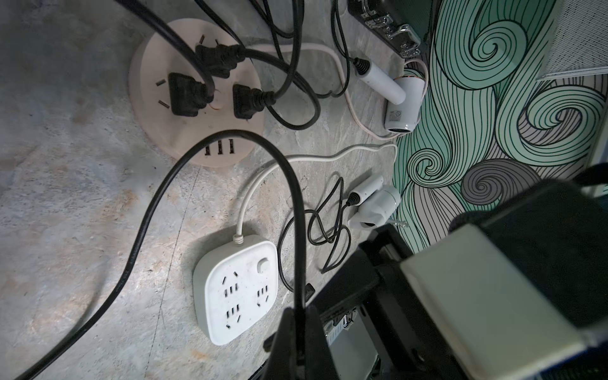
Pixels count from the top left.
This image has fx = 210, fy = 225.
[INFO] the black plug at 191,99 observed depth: 151 mm
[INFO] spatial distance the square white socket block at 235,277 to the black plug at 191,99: 167 mm
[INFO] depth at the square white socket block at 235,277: 229 mm
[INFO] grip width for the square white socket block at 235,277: 103 mm
